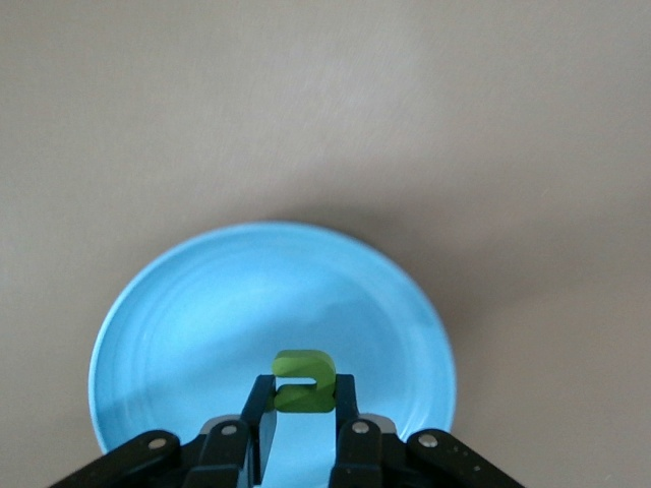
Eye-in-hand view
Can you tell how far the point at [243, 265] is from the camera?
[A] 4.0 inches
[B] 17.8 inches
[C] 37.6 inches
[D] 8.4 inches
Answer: [D] 8.4 inches
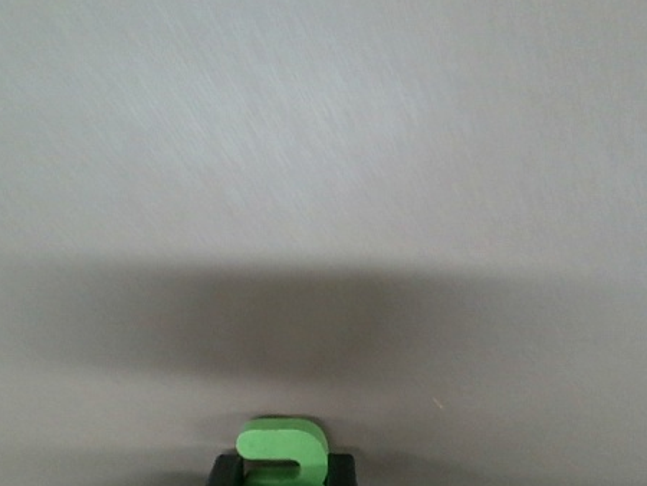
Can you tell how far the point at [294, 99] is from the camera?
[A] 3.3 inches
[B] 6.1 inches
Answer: [B] 6.1 inches
